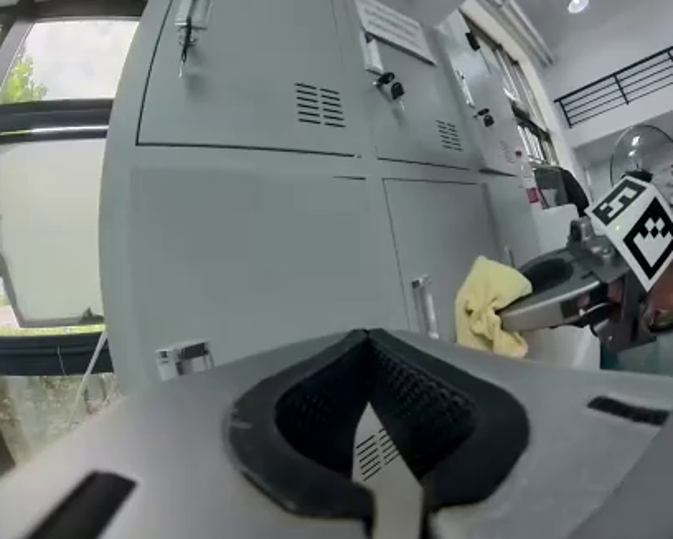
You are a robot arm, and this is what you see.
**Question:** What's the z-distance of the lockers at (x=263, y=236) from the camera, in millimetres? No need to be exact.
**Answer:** 241mm

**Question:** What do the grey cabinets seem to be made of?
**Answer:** They seem to be made of painted metal.

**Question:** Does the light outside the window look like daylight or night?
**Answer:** It looks like daylight, with a bright, pale sky outside the window.

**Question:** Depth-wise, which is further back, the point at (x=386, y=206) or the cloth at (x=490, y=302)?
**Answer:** the point at (x=386, y=206)

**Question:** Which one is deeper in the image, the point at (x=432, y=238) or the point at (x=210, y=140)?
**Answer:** the point at (x=432, y=238)

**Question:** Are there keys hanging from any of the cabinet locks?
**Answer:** Yes, keys hang from locks on the upper cabinet doors.

